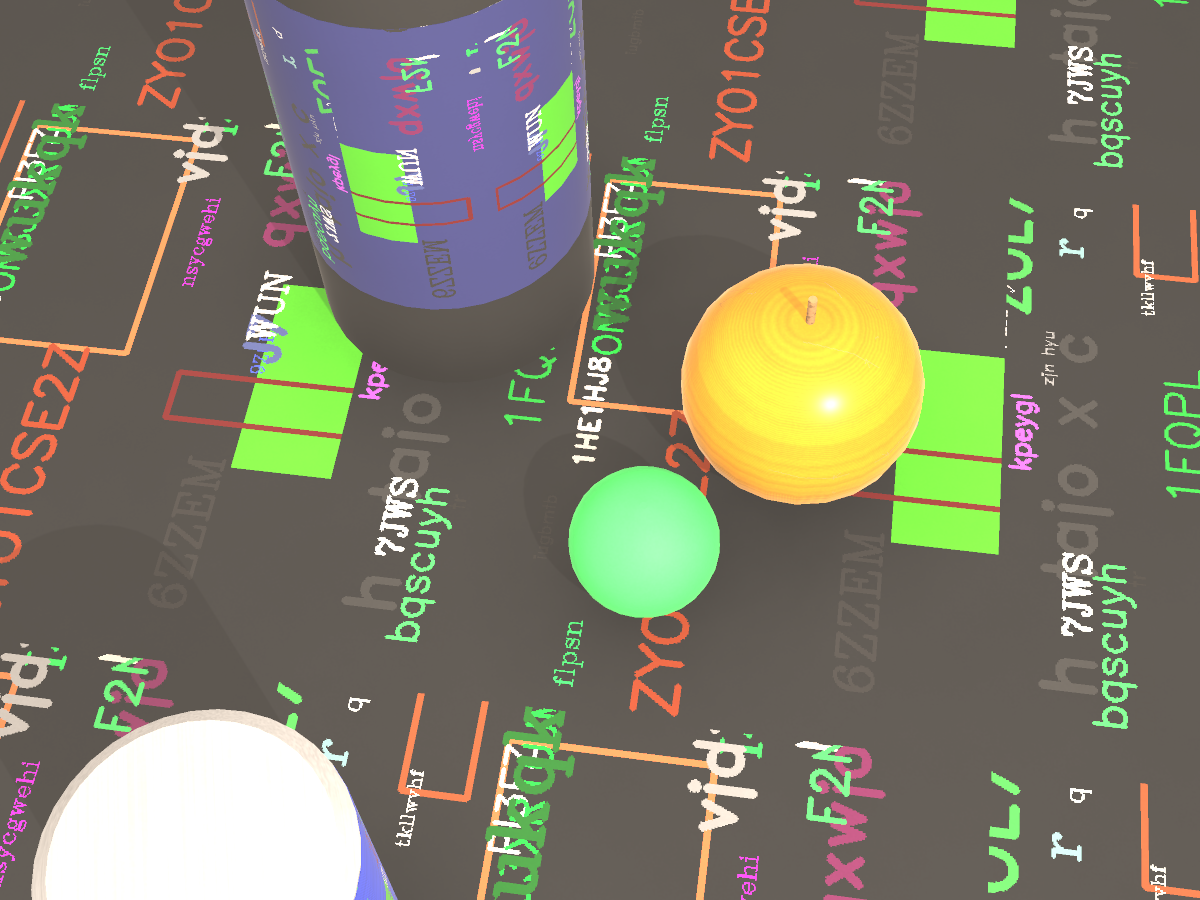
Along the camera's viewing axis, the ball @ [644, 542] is 19 inches out.
